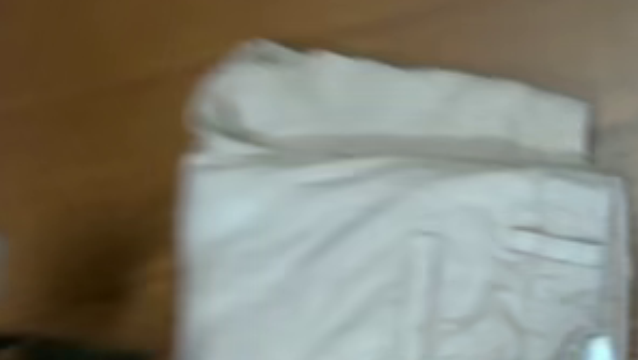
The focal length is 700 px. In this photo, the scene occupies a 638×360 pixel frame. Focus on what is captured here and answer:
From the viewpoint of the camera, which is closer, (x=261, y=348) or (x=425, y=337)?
(x=425, y=337)

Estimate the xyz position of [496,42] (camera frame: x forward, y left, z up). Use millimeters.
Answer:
(432, -113, 87)

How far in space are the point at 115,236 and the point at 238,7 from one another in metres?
0.195

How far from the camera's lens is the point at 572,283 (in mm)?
395

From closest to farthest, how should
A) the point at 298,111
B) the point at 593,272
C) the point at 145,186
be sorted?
the point at 593,272 < the point at 298,111 < the point at 145,186

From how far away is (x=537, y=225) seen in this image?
39.9 centimetres

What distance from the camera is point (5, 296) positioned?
1.958 feet

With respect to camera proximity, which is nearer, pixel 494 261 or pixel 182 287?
pixel 494 261

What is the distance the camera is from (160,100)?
1.778 feet

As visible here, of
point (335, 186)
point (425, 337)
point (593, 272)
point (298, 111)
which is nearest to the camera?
point (593, 272)

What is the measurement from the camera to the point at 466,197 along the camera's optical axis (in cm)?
41.3

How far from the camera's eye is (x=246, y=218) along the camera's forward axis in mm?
479

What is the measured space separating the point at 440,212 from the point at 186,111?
0.706 feet

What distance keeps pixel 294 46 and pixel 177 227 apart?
156 millimetres

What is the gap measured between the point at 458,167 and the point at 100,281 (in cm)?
29.4

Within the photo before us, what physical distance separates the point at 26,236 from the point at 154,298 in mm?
131

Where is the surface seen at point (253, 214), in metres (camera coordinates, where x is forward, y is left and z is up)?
(0.477, 0.042, -0.023)

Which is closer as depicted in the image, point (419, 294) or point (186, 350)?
point (419, 294)

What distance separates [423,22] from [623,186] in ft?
0.545

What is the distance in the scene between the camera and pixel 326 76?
1.560ft

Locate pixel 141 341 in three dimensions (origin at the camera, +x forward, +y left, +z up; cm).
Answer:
(53.7, 12.9, -11.9)

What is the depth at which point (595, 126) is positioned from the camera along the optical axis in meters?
0.403

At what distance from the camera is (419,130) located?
0.449m
